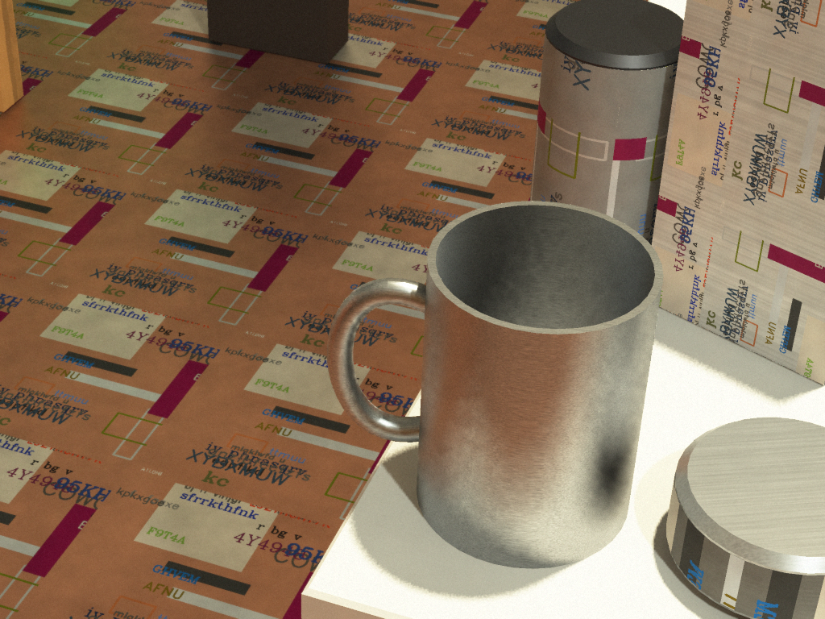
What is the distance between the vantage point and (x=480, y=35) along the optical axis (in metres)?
2.80

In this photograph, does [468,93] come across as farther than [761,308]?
Yes

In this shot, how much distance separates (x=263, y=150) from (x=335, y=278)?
1.166ft

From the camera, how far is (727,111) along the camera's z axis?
679 millimetres

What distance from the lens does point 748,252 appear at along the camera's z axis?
704 millimetres

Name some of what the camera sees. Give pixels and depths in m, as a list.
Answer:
- mug [519, 392]: 0.565 m

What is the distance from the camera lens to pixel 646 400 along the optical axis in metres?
0.70

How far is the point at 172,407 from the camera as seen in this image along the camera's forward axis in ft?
6.45

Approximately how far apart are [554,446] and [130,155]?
6.361 ft

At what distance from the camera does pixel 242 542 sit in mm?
1782

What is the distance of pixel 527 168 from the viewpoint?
244.8cm

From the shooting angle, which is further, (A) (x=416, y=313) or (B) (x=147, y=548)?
(A) (x=416, y=313)

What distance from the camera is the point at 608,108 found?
0.70 metres

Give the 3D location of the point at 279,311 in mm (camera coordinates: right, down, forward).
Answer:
(-173, 3, 2131)

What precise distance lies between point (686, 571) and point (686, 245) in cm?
17.5

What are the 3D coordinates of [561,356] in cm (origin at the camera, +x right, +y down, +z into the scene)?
(5.1, 1.6, 55.4)

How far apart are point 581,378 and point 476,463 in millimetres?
55
